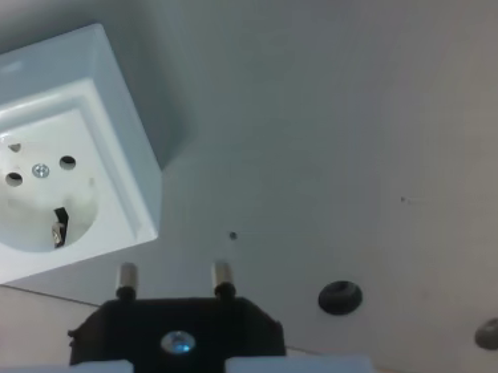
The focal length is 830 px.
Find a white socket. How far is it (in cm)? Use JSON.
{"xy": [25, 136], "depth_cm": 24.2}
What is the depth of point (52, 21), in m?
0.274
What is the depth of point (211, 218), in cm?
31.0
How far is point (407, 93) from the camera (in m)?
0.286
